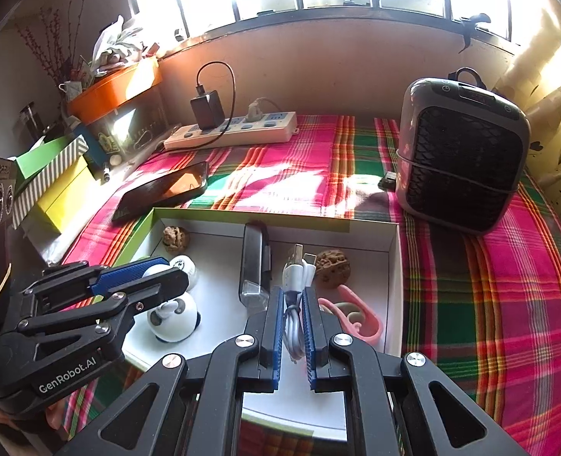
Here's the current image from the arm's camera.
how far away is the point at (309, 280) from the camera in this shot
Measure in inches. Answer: 5 inches
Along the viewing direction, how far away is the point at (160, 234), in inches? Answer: 10 inches
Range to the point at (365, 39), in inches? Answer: 12 inches
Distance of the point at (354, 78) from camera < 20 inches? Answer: Yes
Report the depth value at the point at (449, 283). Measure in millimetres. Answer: 155 millimetres
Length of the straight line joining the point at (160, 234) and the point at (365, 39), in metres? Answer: 0.45 metres
